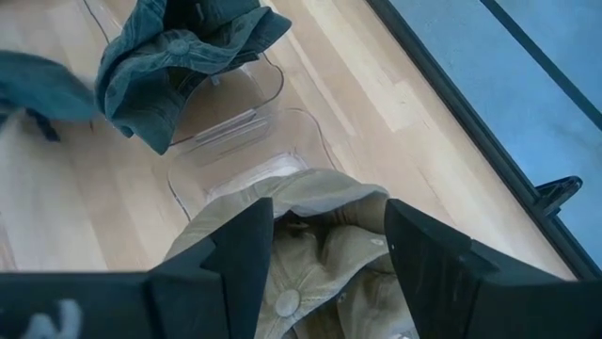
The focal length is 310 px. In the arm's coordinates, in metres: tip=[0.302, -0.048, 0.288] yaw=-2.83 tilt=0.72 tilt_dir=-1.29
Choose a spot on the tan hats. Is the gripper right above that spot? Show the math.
Tan hats: at (310, 282)
Spot straight below the gripper: (314, 250)
Offset right in the image ≈ -0.003 m
Offset up in the image ≈ -0.020 m
Image right, in the arm's axes = (cos(yaw), sin(yaw)) = (cos(-2.83), sin(-2.83)) = (-0.952, -0.307)
Image up, in the arm's axes = (-sin(yaw), cos(yaw)) = (0.307, -0.952)
Move = offset right * image right + offset up * image up = -0.003 * (-0.952, -0.307) + (-0.020) * (0.307, -0.952) = (-0.003, 0.020) m
New position = tip + move = (0.302, -0.048) + (-0.003, 0.020) = (0.299, -0.028) m
Length of the move = sqrt((-0.003)^2 + 0.020^2) = 0.02022 m
Lined up (within 0.02 m)? 0.02022 >= 0.02, so no
